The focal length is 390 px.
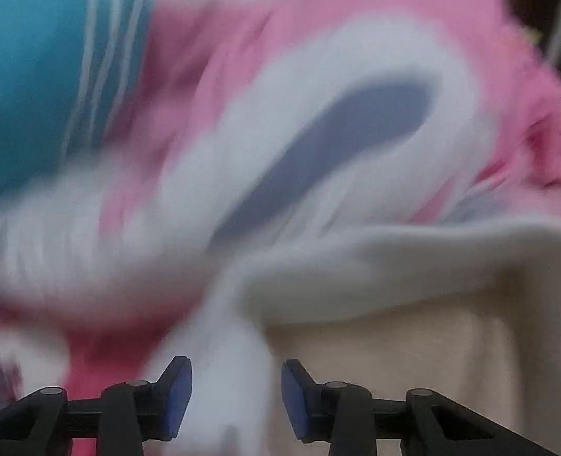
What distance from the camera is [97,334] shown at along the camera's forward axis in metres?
0.35

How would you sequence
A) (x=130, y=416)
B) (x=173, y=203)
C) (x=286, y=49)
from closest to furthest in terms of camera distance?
1. (x=130, y=416)
2. (x=173, y=203)
3. (x=286, y=49)

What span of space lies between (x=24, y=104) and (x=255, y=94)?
0.21 m

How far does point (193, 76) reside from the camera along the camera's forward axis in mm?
391

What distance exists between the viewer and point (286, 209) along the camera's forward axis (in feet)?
0.85

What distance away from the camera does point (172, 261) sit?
0.796ft

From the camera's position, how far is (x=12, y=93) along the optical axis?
0.860 feet

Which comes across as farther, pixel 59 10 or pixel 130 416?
pixel 59 10

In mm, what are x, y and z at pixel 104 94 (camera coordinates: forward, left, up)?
(338, 170, 139)

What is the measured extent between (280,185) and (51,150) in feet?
0.80

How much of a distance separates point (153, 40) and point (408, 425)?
0.40 meters

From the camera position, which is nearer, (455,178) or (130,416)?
(130,416)

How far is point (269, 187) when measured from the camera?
0.25 meters

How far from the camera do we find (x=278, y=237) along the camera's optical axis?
0.852ft

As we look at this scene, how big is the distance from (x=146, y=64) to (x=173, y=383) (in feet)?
1.17

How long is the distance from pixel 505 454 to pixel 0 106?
384 mm

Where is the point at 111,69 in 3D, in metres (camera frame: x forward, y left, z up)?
(0.327, 0.160, 0.160)

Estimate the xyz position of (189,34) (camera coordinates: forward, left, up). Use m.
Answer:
(0.363, 0.090, 0.208)

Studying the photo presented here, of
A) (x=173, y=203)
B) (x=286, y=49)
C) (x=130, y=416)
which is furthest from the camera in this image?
(x=286, y=49)

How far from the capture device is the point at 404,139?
28.0cm

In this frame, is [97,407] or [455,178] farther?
[455,178]

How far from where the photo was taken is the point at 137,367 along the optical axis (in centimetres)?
33.5
